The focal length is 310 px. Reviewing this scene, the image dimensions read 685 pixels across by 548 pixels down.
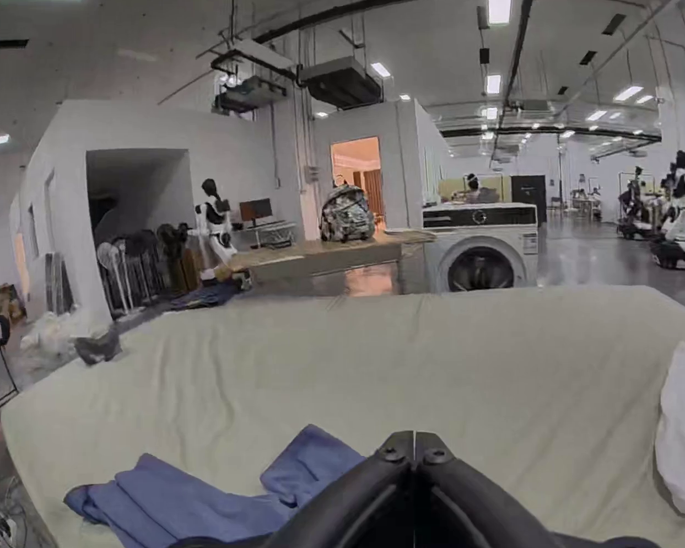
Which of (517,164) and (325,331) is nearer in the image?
(325,331)

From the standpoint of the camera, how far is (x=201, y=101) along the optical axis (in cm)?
534.1

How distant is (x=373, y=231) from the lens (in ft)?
5.059

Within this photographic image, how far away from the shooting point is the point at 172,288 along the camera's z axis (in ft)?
16.276

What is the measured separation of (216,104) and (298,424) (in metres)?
6.730

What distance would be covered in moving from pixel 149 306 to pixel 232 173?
9.364 feet

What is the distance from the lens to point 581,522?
0.190 metres

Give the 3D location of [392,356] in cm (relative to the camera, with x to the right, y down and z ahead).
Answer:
(10.7, 18.2, 66.5)

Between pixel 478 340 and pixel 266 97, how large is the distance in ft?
21.604

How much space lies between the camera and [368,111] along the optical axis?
6184 mm

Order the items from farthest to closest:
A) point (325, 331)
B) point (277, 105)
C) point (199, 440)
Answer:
point (277, 105), point (325, 331), point (199, 440)

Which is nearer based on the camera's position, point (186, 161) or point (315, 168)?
point (186, 161)

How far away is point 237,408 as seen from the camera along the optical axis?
22.03 inches

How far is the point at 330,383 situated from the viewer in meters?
0.603

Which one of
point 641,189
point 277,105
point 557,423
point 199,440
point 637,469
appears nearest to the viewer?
point 637,469

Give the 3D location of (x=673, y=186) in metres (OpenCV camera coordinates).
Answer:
(4.036, -1.265, 2.292)

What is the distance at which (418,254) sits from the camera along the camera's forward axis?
63.30 inches

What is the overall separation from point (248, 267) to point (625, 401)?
4.256ft

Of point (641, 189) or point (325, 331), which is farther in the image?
point (641, 189)

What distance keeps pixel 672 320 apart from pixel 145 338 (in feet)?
5.460

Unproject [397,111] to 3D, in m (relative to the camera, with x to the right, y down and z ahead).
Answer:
(1.002, -3.425, 5.967)

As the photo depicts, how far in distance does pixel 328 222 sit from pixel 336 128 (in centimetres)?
575.3

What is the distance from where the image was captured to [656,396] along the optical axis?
0.300 m
